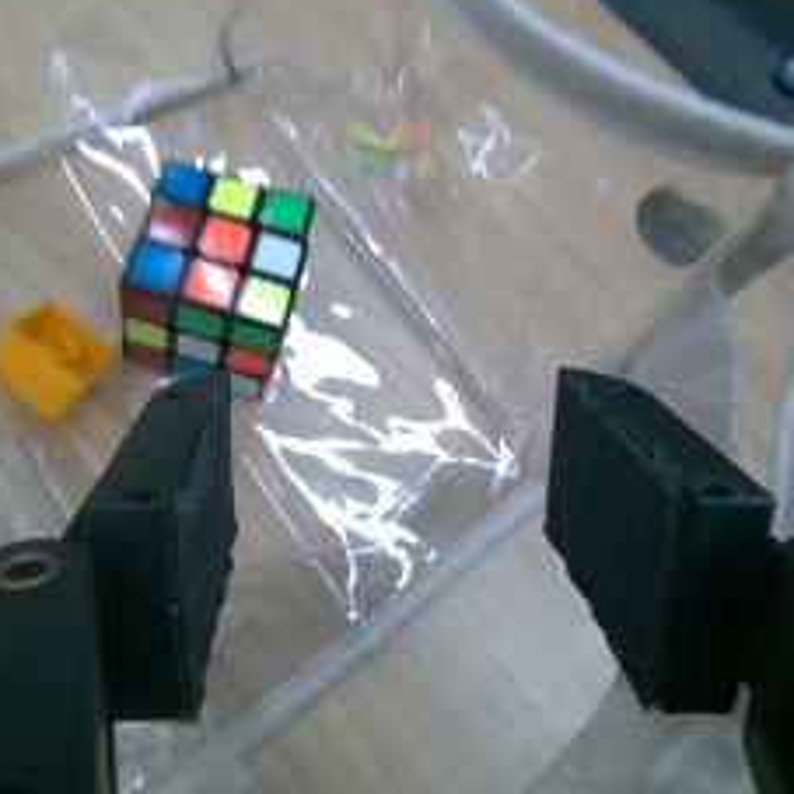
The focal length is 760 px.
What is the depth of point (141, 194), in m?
0.325
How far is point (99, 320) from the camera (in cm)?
29.7
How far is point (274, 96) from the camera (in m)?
0.360
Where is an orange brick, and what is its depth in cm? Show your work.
Location: (47, 365)
Edges: (10, 325), (86, 392)
Span in the image = √((86 − 10)² + (392 − 325)²) = 101 px
True span ≈ 3.5 cm
Distance from the camera = focal length × true span ÷ span in the image = 760 × 3.5 ÷ 101 = 26.3 cm
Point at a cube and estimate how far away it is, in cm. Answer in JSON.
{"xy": [215, 278], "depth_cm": 24.8}
